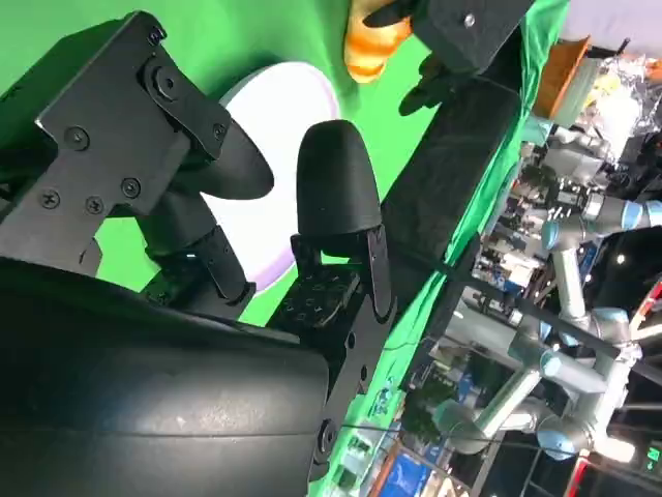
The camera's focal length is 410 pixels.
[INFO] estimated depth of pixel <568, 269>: 103.0 cm
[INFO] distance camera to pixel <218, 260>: 13.1 cm
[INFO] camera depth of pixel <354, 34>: 33.2 cm
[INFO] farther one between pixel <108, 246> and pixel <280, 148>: Pixel <280, 148>
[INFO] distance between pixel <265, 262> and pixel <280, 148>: 10.8 cm
